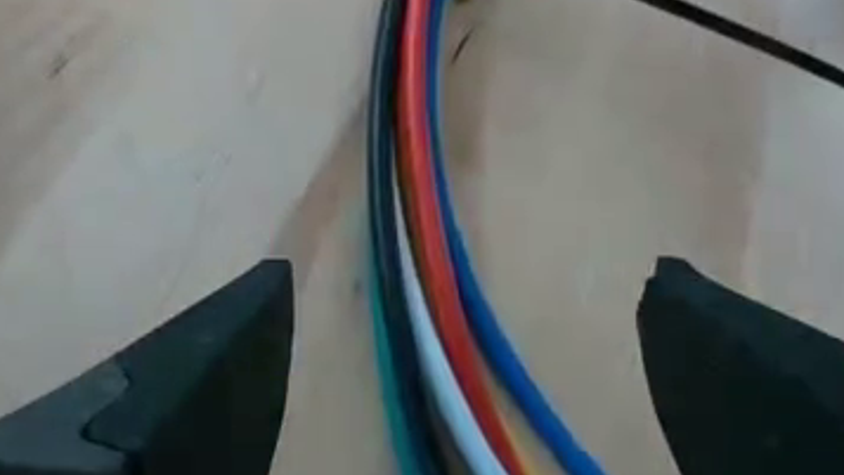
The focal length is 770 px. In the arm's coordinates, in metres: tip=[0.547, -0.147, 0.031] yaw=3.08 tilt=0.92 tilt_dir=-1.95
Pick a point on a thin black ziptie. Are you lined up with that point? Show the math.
Thin black ziptie: pixel (738, 41)
Spot straight below the gripper: (381, 350)
Error right in the picture: about 0.106 m
Error up in the picture: about 0.098 m
Picture right, in the arm's axes = (cos(yaw), sin(yaw)) = (cos(3.08), sin(3.08)) = (-0.998, 0.062)
Picture up, in the arm's axes = (-sin(yaw), cos(yaw)) = (-0.062, -0.998)
Move = error right * picture right + error up * picture up = 0.106 * (-0.998, 0.062) + 0.098 * (-0.062, -0.998) = (-0.112, -0.091) m
New position = tip + move = (0.547, -0.147) + (-0.112, -0.091) = (0.435, -0.238) m
Length of the move = sqrt((-0.112)^2 + (-0.091)^2) = 0.144 m
Lined up (within 0.02 m)? 0.144 >= 0.02, so no
